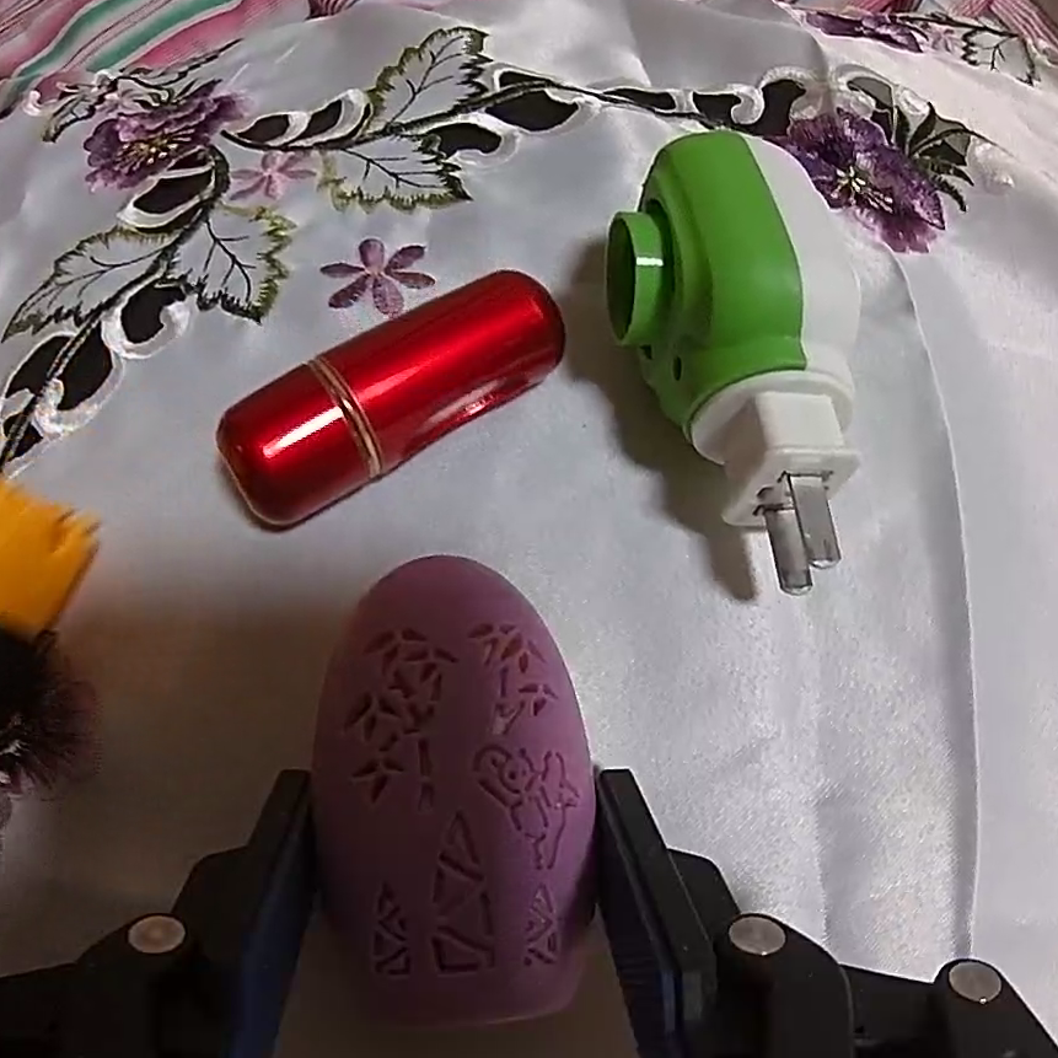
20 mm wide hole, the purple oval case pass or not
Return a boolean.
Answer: false
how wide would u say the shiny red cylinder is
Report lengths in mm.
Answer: 25 mm
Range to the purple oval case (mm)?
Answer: 99 mm
